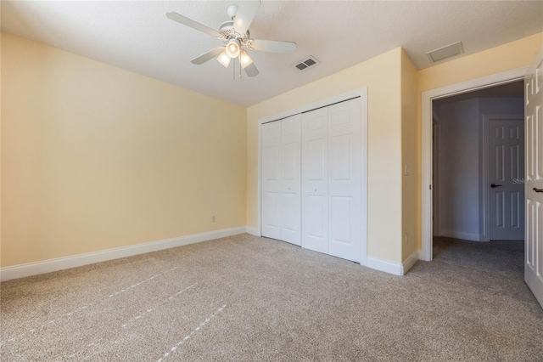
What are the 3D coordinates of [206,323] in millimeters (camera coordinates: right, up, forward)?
(-470, -1029, 1607)

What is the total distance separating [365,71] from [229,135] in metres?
2.52

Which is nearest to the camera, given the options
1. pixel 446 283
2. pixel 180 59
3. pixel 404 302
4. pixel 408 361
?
pixel 408 361

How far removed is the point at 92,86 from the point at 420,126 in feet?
14.0

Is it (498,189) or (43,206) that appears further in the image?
(498,189)

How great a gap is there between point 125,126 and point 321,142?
275 centimetres

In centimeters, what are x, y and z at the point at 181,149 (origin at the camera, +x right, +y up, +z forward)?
(-146, 52, 361)

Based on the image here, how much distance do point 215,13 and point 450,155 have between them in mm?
4633

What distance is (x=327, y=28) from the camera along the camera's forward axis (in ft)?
7.10

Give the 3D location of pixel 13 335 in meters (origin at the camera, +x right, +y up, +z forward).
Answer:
(-1.72, -1.02, 1.47)

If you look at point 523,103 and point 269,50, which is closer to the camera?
point 269,50

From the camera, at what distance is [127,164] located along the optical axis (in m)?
3.07

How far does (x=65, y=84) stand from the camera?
2.62 m

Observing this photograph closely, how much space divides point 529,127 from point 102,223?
15.8ft

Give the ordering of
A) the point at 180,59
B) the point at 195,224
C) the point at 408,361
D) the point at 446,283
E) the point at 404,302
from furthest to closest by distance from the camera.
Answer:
the point at 195,224 → the point at 180,59 → the point at 446,283 → the point at 404,302 → the point at 408,361

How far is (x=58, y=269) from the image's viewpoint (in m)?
2.55

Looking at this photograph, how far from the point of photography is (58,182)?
8.45 feet

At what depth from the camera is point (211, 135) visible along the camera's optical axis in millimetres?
3986

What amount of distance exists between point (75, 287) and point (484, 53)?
4967mm

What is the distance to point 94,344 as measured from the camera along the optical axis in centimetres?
139

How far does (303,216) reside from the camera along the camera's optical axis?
11.5 feet

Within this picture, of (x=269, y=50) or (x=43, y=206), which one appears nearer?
(x=269, y=50)

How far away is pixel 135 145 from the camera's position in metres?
3.14
